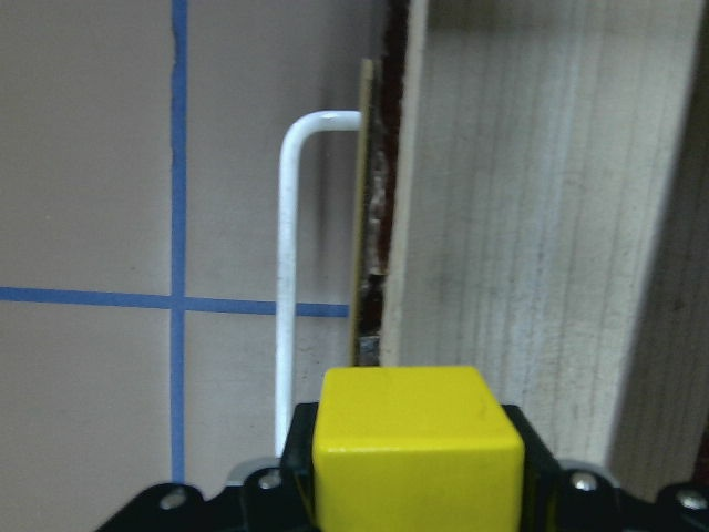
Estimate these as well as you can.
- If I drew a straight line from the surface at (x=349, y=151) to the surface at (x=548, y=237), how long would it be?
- 0.164 m
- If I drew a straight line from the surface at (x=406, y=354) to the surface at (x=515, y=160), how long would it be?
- 0.109 m
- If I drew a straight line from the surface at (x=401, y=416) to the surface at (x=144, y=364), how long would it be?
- 0.316 m
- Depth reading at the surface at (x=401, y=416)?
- 0.130 m
